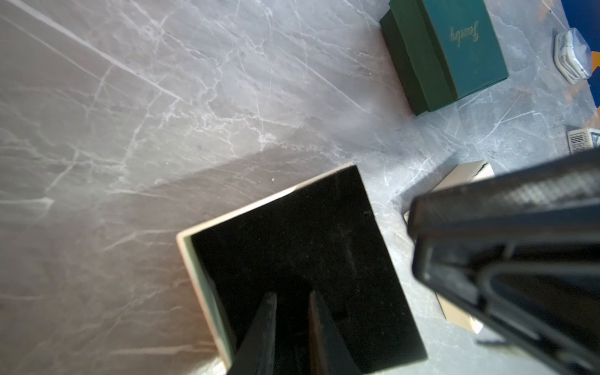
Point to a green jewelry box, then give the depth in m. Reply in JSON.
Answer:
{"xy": [461, 49], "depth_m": 0.154}

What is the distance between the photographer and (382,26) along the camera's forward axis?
6.85 inches

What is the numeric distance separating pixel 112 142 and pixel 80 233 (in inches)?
1.59

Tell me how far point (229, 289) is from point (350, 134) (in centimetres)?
12.0

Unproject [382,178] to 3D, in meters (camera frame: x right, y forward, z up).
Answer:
(0.067, 0.160, 0.004)

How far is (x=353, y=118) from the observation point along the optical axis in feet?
0.512

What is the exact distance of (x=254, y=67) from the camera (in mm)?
131

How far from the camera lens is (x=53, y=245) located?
88mm

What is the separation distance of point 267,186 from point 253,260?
0.043 m

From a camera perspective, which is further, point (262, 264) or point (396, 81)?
point (396, 81)

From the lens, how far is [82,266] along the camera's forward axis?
9.1 centimetres

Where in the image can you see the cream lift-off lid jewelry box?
[186, 246]

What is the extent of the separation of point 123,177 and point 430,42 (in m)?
0.205

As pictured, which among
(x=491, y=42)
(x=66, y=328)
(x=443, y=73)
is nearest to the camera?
(x=66, y=328)

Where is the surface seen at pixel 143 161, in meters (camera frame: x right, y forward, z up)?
(-0.074, 0.104, 0.010)

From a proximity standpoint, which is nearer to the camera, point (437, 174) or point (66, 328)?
point (66, 328)

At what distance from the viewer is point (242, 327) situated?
9.2 cm

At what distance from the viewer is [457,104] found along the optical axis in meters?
0.206

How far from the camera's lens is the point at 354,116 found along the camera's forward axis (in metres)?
0.157
